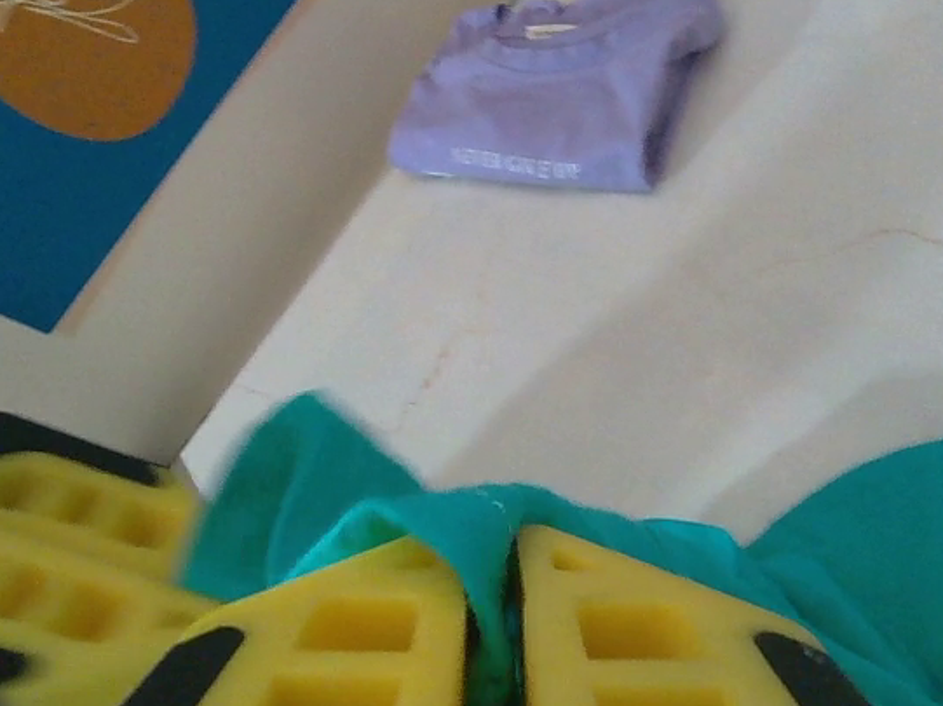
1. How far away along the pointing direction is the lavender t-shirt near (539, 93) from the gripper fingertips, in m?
about 0.443 m
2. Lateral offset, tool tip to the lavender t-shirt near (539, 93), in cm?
3.1 cm right
